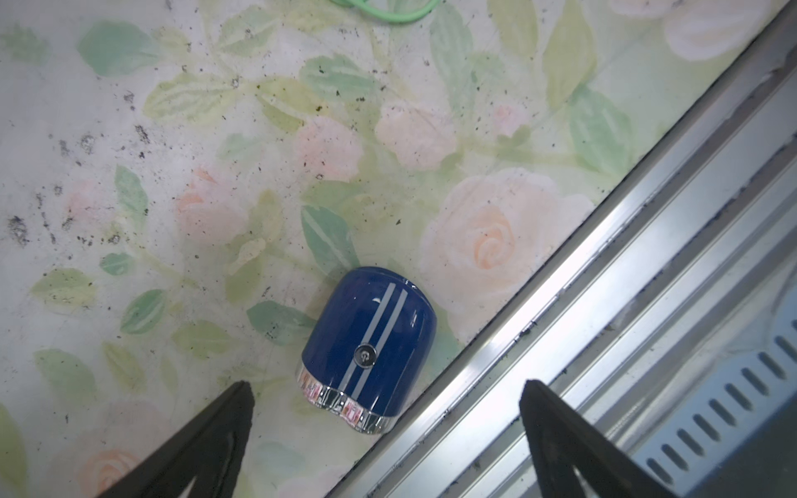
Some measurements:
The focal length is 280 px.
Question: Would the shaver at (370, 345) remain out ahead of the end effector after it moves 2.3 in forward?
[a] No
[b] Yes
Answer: a

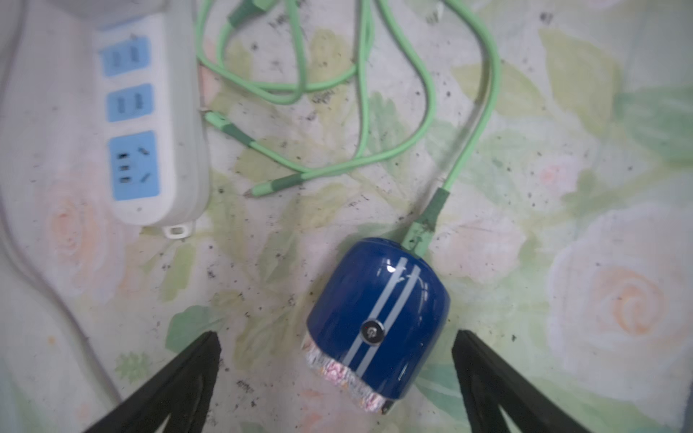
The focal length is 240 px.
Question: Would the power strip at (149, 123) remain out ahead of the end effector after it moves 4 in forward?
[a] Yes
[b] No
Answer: b

